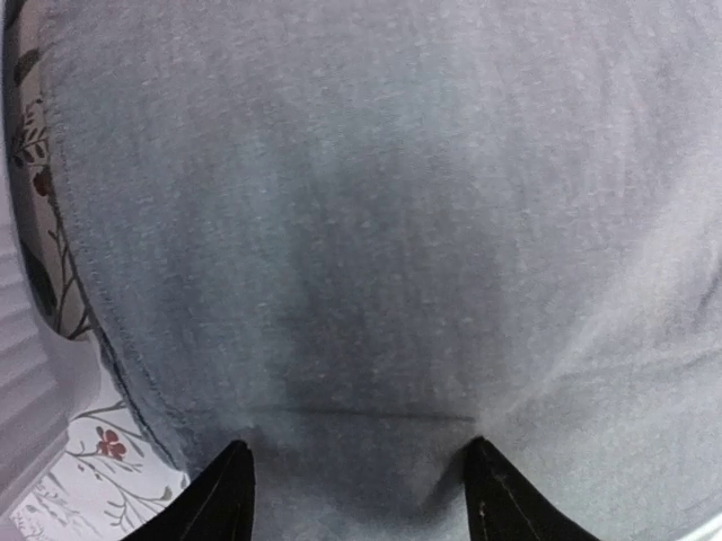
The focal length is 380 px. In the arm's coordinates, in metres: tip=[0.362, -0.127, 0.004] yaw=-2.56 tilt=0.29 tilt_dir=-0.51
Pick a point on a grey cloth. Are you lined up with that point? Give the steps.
Grey cloth: pixel (372, 225)
Where the gripper would land: (360, 454)
Offset right in the picture ≈ 0.003 m
Offset up in the picture ≈ 0.061 m
Picture right, in the arm's axes = (cos(yaw), sin(yaw)) = (cos(-2.56), sin(-2.56)) = (-0.836, -0.549)
Picture up, in the arm's axes = (-sin(yaw), cos(yaw)) = (0.549, -0.836)
Move = offset right · picture right + offset up · picture up = 0.003 · (-0.836, -0.549) + 0.061 · (0.549, -0.836) = (0.031, -0.053) m
Goal = tip + move = (0.362, -0.127) + (0.031, -0.053) = (0.393, -0.180) m
Distance to move = √(0.031² + (-0.053)²) = 0.061 m
Lined up (within 0.02 m)? 0.061 ≥ 0.02, so no
